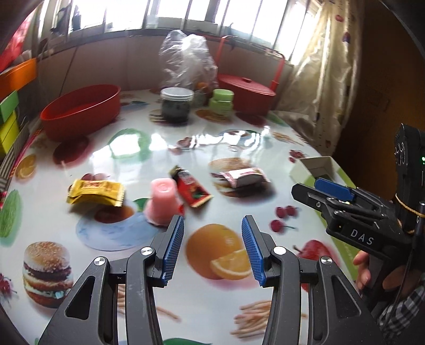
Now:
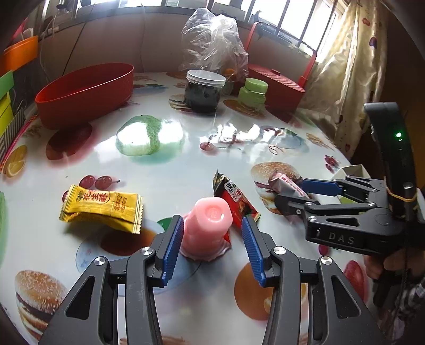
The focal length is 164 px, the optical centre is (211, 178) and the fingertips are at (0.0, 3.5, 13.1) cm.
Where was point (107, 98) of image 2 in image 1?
[99, 116]
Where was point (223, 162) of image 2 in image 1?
[186, 159]
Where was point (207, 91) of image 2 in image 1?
[178, 105]
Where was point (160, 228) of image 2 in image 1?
[136, 205]
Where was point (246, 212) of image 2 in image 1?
[197, 193]
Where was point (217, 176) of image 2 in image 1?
[175, 168]
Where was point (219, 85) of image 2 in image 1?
[187, 99]
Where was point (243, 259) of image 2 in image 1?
[194, 227]
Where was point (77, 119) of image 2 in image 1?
[76, 133]
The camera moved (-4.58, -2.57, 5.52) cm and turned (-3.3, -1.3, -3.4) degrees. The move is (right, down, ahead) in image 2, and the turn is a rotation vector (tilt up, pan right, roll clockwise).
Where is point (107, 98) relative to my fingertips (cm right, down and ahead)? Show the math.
In image 1: (99, 116)
Lens distortion: too large to triangulate
Depth ≈ 19.5 cm
Right of the camera ≈ -16.1 cm
Down from the camera ≈ -12.5 cm
Offset = (right, down, depth) - fingertips = (-16.1, -12.5, 19.5) - (0.0, 3.5, 13.1) = (-16.1, -16.0, 6.4) cm
Is that point where the fingertips would close? no
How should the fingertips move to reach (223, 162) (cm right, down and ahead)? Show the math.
In image 1: (186, 159)
Lens distortion: small
Corrected for the turn = (186, 159) rotated by (3.3, 1.3, 3.4) degrees = (191, 148)
Shift in x = 191 - 223 = -32 px
Pixels from centre = 191 - 211 = -20 px
Depth = (focal length × move right - pixels from centre × move ahead) / shift = (164 × (-4.58) - (-20) × 5.52) / (-32) = (-751.12 - (-110.4)) / (-32) = -640.72 / (-32) = 20.0 cm
Right of the camera = (x - centre x) × depth / focal length = (223 - 211) × 20.0 / 164 = 1.5 cm
Down from the camera = (y - centre y) × depth / focal length = (162 - 178) × 20.0 / 164 = -2.0 cm
Offset = (right, down, depth) - fingertips = (1.5, -2.0, 20.0) - (0.0, 3.5, 13.1) = (1.5, -5.5, 6.9) cm
Is that point where the fingertips would close? no
